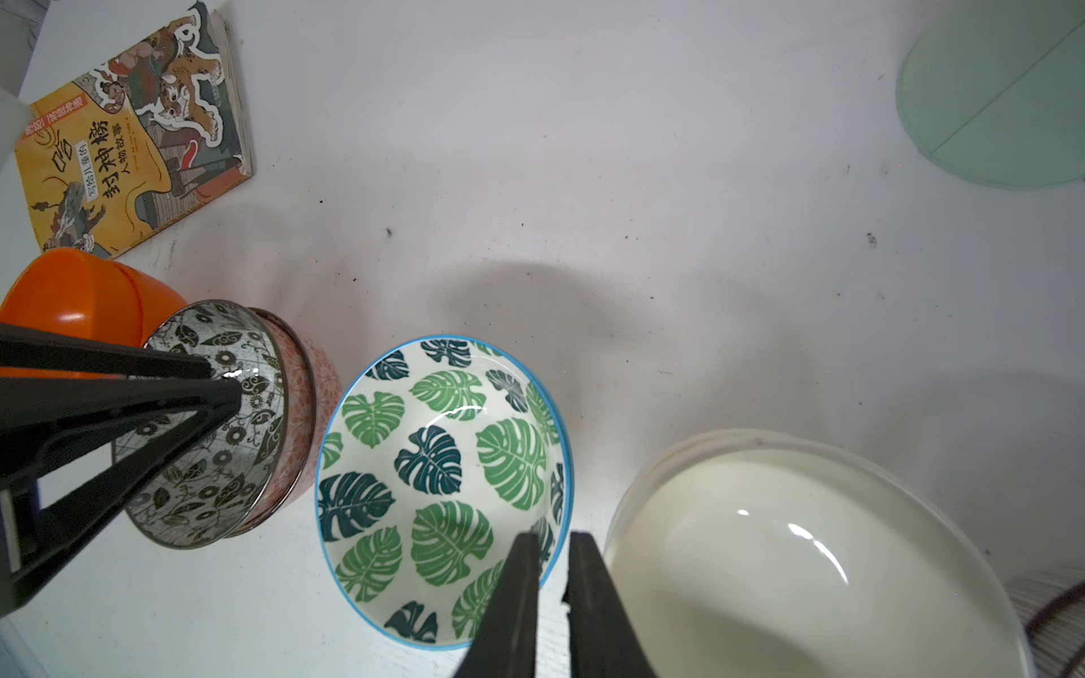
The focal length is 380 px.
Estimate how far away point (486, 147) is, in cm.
26.6
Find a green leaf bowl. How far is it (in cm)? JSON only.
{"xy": [446, 464], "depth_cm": 21.3}
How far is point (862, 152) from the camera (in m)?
0.21
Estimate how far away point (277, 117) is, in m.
0.32
